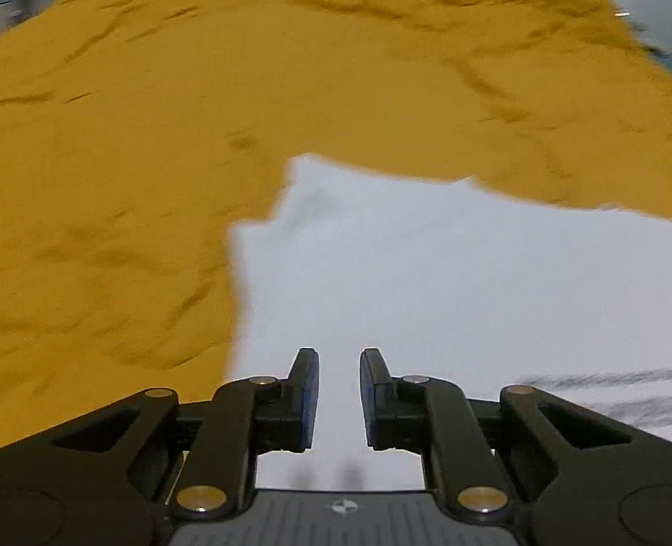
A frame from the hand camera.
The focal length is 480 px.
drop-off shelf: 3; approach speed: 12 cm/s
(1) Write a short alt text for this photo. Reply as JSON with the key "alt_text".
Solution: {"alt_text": "A robot gripper above a white piece of fabric lying on a wrinkled mustard-yellow cloth"}
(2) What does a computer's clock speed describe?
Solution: Clock speed describes how many cycles a processor runs each second, usually given in gigahertz.
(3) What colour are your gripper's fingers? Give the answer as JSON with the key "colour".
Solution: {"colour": "black"}
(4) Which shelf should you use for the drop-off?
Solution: The drop-off should go on shelf 3.
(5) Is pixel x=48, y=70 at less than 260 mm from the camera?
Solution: no
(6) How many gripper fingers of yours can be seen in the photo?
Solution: Two of my gripper fingers can be seen.
